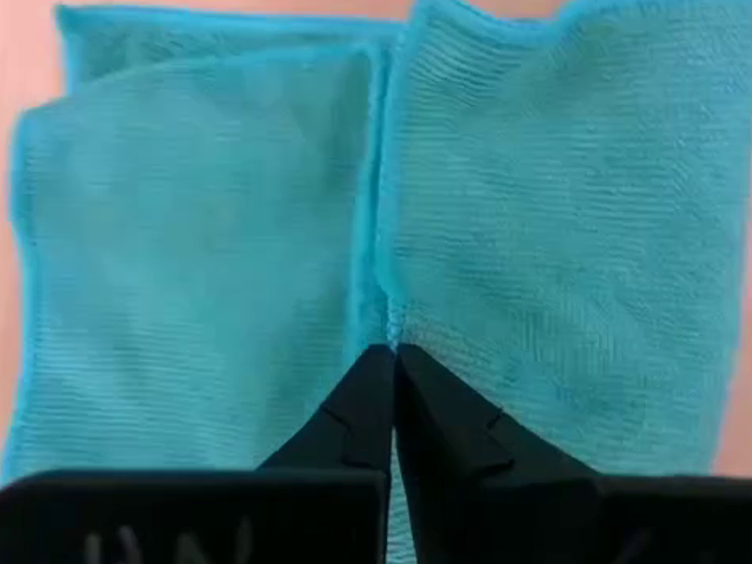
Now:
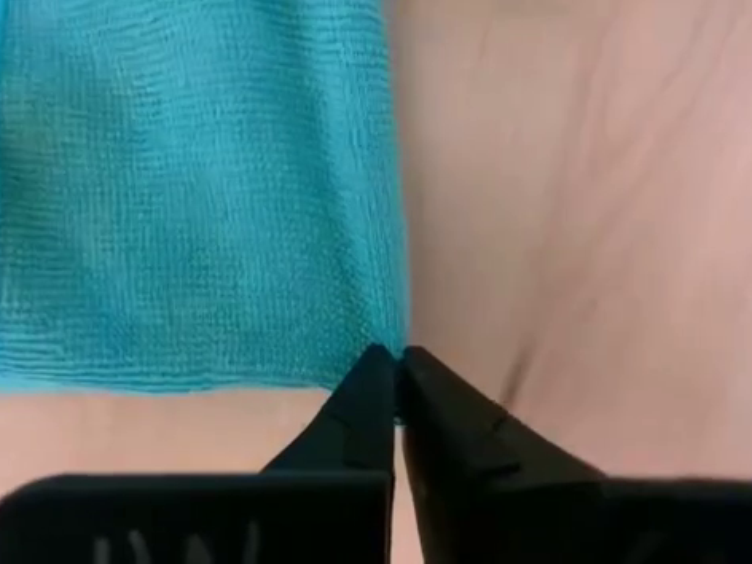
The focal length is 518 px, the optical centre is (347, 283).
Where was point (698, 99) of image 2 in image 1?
out of view
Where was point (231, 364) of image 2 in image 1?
hidden
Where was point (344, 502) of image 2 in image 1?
on the gripper
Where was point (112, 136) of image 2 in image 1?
[350, 189]
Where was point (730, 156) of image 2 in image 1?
out of view
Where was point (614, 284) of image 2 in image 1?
out of view
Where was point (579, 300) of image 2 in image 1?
out of view
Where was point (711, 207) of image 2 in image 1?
out of view
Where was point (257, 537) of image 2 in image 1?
on the gripper
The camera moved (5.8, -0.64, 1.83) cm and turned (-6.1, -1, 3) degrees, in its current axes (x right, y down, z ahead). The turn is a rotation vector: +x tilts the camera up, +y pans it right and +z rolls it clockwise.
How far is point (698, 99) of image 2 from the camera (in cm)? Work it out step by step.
Same point in image 1: out of view, so can't triangulate
Estimated depth ≈ 10.6 cm
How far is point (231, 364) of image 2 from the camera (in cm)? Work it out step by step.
Same point in image 1: hidden, so can't triangulate
Estimated depth ≈ 12.1 cm
